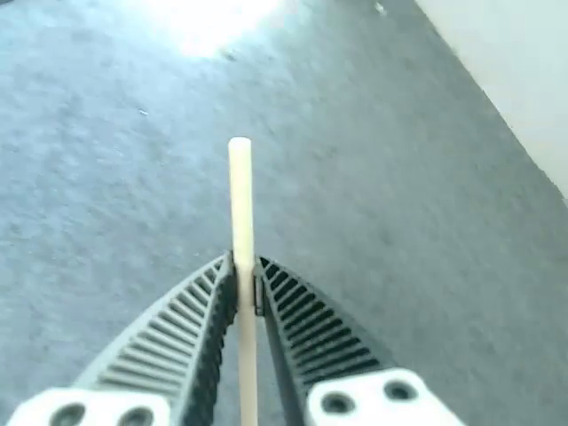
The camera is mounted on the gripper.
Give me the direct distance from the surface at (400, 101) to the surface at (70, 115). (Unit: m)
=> My estimate is 0.285 m.
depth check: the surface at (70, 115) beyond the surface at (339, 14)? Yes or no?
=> No
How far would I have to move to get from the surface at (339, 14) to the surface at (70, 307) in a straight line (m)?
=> Just about 0.346 m.
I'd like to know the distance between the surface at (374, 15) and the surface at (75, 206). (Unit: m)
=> ~0.324 m
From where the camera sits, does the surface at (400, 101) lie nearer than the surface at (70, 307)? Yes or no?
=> No
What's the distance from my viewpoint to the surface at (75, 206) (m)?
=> Roughly 0.303 m from the viewpoint.
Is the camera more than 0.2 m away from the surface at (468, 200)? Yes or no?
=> Yes
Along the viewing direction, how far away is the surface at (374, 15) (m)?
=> That's 0.394 m.
